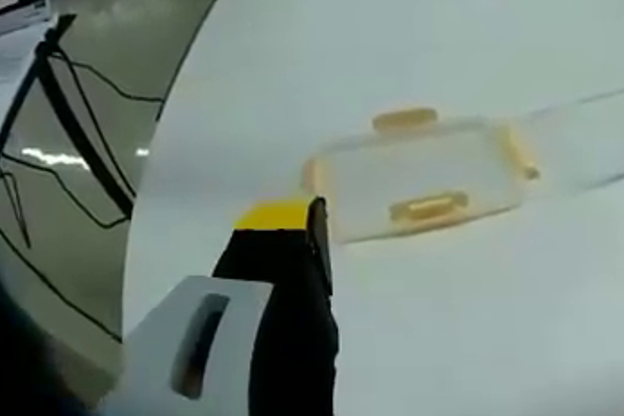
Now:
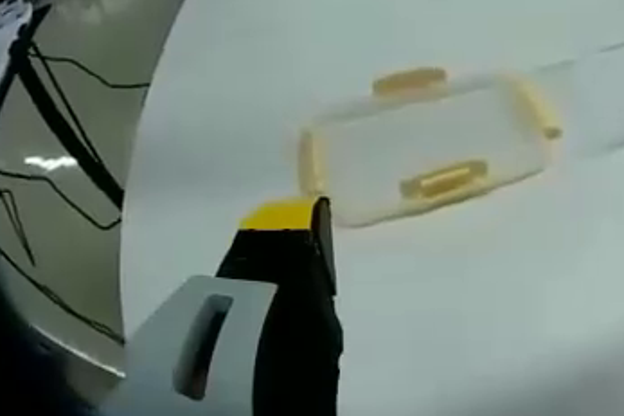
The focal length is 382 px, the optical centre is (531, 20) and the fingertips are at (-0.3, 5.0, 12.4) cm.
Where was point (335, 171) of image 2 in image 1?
[334, 193]
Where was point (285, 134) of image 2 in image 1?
[289, 160]
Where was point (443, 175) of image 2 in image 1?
[429, 202]
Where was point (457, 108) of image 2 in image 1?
[446, 146]
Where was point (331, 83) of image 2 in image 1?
[333, 116]
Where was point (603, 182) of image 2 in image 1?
[575, 219]
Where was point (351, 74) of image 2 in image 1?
[351, 109]
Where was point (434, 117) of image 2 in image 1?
[425, 153]
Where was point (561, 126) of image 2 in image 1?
[540, 168]
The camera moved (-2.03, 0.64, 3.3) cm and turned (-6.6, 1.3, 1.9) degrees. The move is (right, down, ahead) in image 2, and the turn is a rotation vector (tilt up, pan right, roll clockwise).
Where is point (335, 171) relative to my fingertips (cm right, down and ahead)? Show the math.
Match in image 1: (334, 193)
Lens distortion: too large to triangulate
Depth ~ 24.2 cm
Right of the camera ~ -14.7 cm
Down from the camera ~ 11.3 cm
From the fingertips = (right, down, depth) - fingertips = (-14.7, 11.3, 24.2) - (-0.3, 5.0, 12.4) = (-14.4, 6.3, 11.8) cm
Between the fingers? no
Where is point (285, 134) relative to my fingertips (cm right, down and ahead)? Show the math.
Match in image 1: (289, 160)
Lens distortion: too large to triangulate
Depth ~ 26.0 cm
Right of the camera ~ -20.6 cm
Down from the camera ~ 9.5 cm
From the fingertips = (right, down, depth) - fingertips = (-20.6, 9.5, 26.0) - (-0.3, 5.0, 12.4) = (-20.3, 4.5, 13.6) cm
Between the fingers? no
